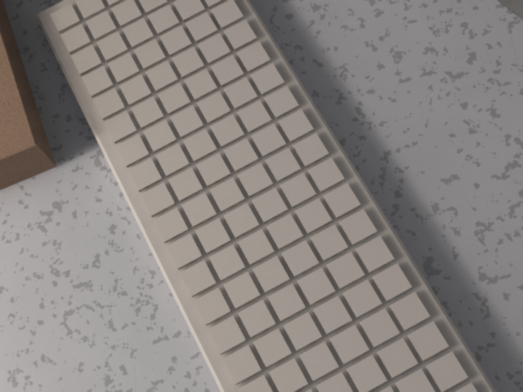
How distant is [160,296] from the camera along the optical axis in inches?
20.83

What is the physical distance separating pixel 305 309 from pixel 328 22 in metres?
0.20

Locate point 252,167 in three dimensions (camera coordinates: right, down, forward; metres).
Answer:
(-0.005, -0.017, 0.533)

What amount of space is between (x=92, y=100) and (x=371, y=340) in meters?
0.23

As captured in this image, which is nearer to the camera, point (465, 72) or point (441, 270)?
point (441, 270)

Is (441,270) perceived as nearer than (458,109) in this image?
Yes

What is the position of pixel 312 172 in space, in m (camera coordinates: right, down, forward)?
(0.030, -0.014, 0.526)

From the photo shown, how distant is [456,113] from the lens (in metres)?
0.55

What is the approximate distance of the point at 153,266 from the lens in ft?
1.76

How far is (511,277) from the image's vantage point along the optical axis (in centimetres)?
50.3

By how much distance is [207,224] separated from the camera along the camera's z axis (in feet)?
1.72

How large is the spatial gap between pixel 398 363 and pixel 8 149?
264mm

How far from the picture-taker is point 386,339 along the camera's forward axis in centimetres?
48.3

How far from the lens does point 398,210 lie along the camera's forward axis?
0.53 meters

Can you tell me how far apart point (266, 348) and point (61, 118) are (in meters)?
0.21

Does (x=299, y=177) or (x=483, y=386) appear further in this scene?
(x=299, y=177)

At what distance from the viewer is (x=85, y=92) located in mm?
574

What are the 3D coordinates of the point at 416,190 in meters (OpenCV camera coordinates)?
(0.093, -0.003, 0.531)

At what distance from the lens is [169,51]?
57.3cm

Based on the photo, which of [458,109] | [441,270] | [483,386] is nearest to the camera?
[483,386]

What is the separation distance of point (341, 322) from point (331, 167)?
0.308ft

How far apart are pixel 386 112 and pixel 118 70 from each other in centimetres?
17.4

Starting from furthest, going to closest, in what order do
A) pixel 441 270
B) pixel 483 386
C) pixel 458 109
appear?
1. pixel 458 109
2. pixel 441 270
3. pixel 483 386
